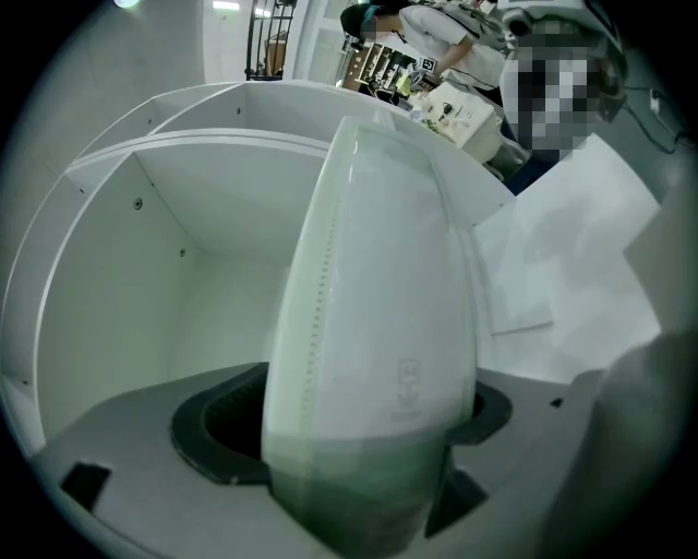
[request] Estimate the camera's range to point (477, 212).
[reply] 492 millimetres
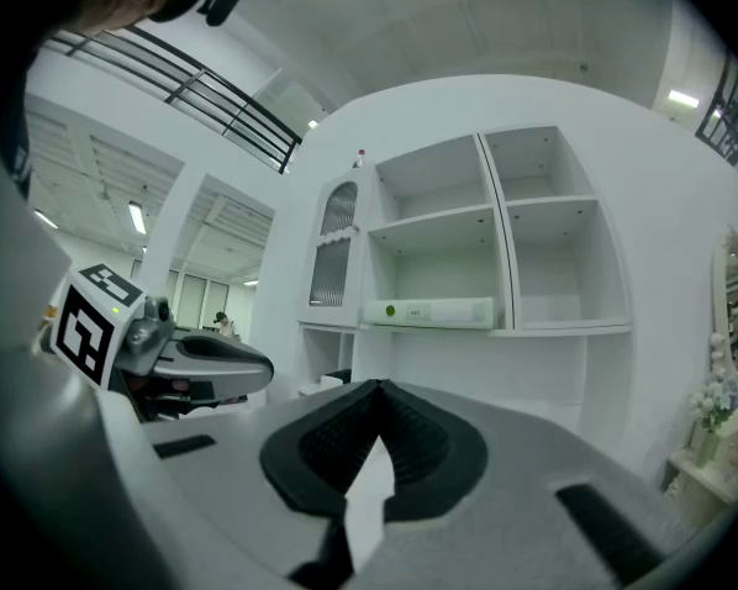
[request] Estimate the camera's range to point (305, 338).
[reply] 708 millimetres
